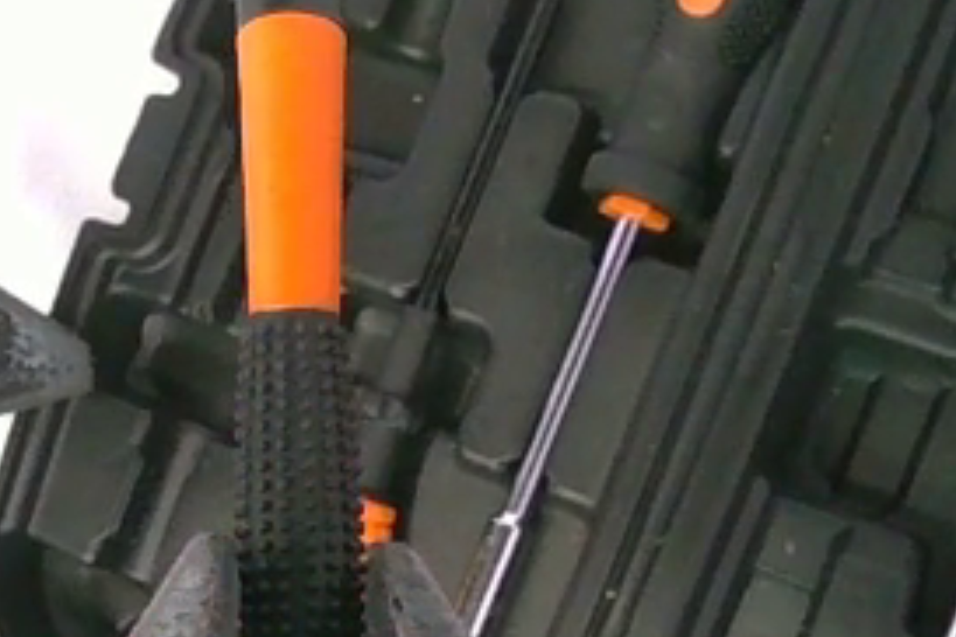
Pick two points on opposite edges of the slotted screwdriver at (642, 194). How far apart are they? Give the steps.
True size ≈ 2.3 cm
Edges: (587, 171), (690, 215)
Size in the image = √((690 − 587)² + (215 − 171)²) = 112 px
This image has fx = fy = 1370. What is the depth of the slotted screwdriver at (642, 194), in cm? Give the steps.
Distance = focal length × true size / size in the image = 1370 × 2.3 / 112 = 28.1 cm
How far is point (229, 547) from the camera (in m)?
0.14
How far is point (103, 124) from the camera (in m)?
0.37
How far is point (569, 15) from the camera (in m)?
0.29
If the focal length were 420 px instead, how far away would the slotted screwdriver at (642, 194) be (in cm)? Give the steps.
Distance = focal length × true size / size in the image = 420 × 2.3 / 112 = 8.6 cm
